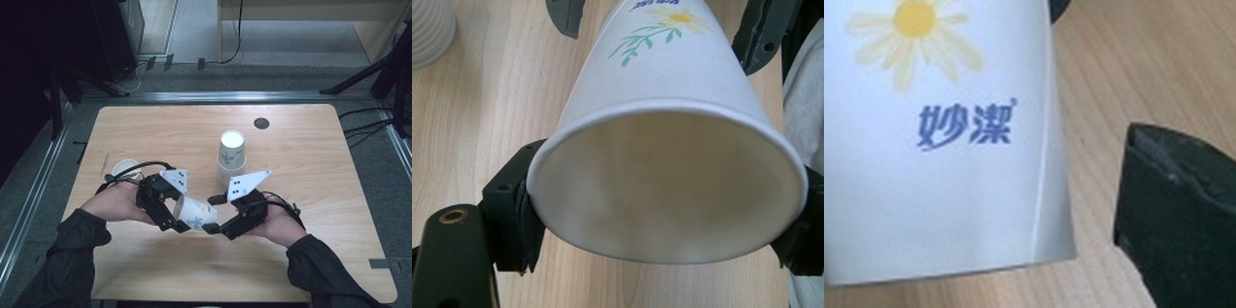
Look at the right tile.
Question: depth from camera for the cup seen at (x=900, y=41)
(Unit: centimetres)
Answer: Roughly 8.5 centimetres from the viewpoint.

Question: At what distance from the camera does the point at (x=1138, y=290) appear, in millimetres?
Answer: Its depth is about 212 millimetres.

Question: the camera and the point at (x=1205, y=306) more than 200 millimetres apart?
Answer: no

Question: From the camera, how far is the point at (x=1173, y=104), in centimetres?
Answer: I'd say 26.6 centimetres.

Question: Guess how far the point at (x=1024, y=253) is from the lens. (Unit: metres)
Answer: About 0.092 metres from the camera.

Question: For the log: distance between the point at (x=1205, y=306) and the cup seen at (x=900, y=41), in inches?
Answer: Roughly 2.1 inches in a straight line.

